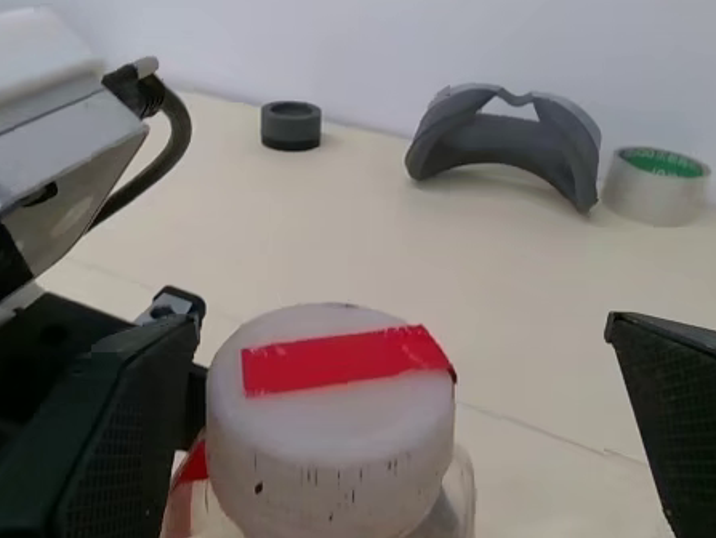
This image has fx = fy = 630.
### Is point column 80, row 85 at a shallower depth than point column 697, row 421? (Y/N)
N.

### Guess how far point column 441, row 394 is from the lens.
Approximately 4.2 inches.

### Is point column 71, row 340 more distant from the camera than 2 inches? (Y/N)
Y.

### Please report the distance between the lens and point column 257, row 471.
Approximately 3.8 inches.

### Need depth of point column 338, row 439 from the camera.
Approximately 3.7 inches.

### Camera distance of point column 133, row 333?
Approximately 3.5 inches.

